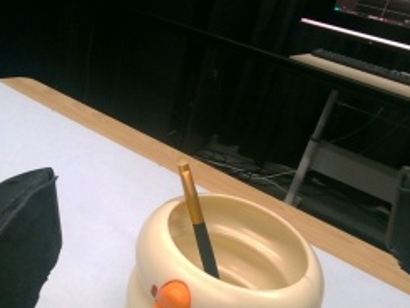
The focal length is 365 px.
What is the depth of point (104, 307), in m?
0.256
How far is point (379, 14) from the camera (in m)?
1.384
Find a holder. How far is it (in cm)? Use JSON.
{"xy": [230, 291], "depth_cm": 16.0}
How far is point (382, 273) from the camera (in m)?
0.401
